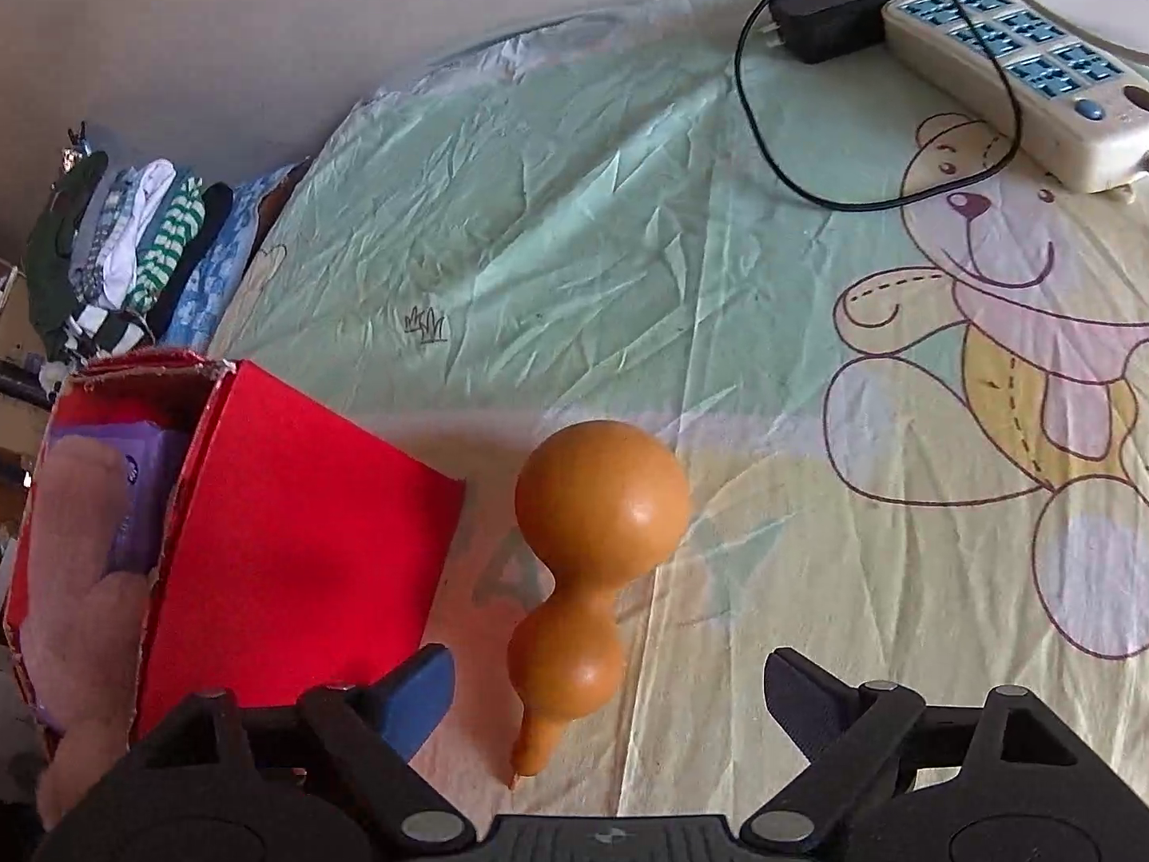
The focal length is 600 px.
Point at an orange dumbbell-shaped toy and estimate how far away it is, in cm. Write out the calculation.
Position in the image: (600, 495)
Edge pixels: (592, 712), (606, 420)
Apparent span = √((606 − 592)² + (712 − 420)²) = 292 px
Real span ≈ 9.3 cm
Depth = focal length × real span / apparent span = 600 × 9.3 / 292 = 19.1 cm
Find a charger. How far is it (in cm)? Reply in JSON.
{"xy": [821, 21], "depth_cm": 22.8}
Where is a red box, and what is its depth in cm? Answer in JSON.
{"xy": [307, 538], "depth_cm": 18.2}
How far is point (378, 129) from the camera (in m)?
0.405
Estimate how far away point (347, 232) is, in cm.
37.0
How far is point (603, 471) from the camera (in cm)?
17.6
